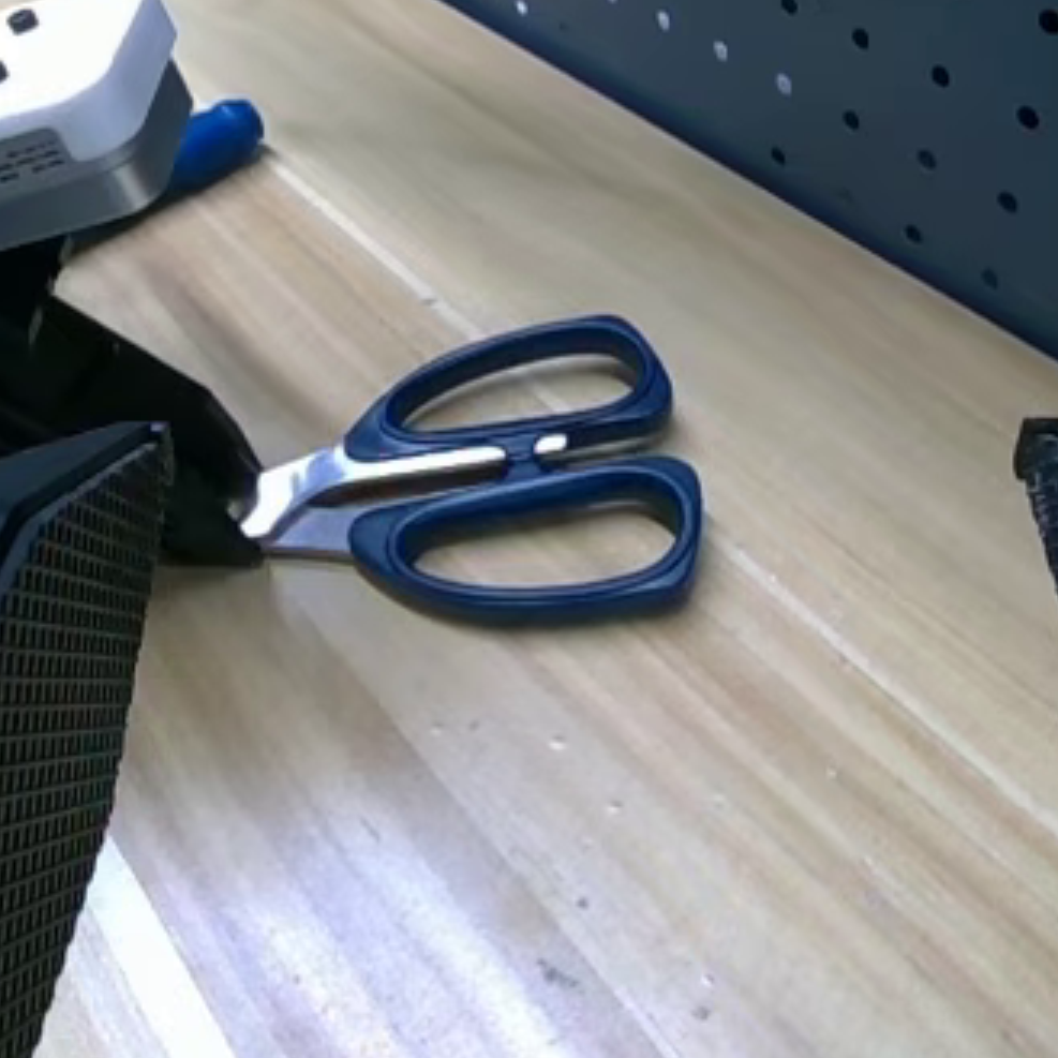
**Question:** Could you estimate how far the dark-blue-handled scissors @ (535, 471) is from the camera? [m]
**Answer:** About 0.300 m.

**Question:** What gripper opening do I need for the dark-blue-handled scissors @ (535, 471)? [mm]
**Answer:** Around 96 mm across.

